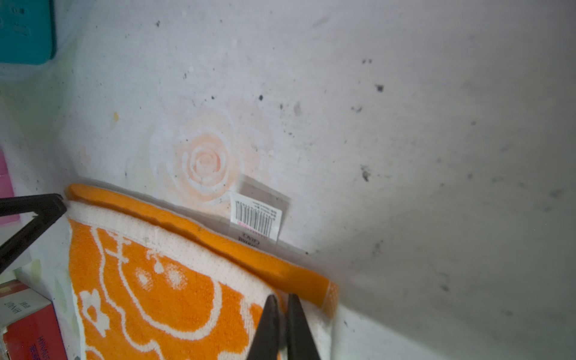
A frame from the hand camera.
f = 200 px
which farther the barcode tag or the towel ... the towel
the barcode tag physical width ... 0.7 inches
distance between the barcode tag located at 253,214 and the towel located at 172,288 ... 3.2 inches
